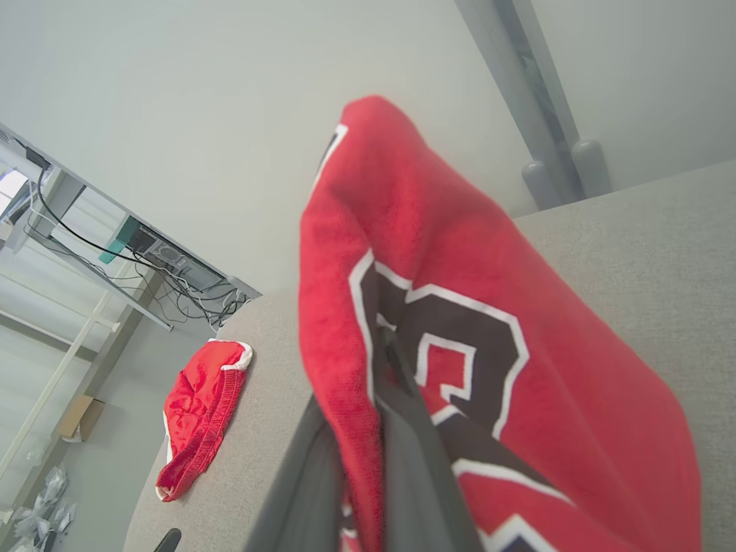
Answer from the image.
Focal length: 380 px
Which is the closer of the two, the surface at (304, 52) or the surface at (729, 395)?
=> the surface at (729, 395)
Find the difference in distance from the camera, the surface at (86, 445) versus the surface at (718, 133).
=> 128.2 centimeters
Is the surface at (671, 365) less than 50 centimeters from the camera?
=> yes
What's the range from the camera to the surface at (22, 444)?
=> 170.9 centimeters
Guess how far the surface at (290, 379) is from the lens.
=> 46.8 centimeters
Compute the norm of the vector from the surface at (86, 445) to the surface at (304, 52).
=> 210.9 centimeters
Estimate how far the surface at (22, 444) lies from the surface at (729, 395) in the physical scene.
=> 249.0 centimeters
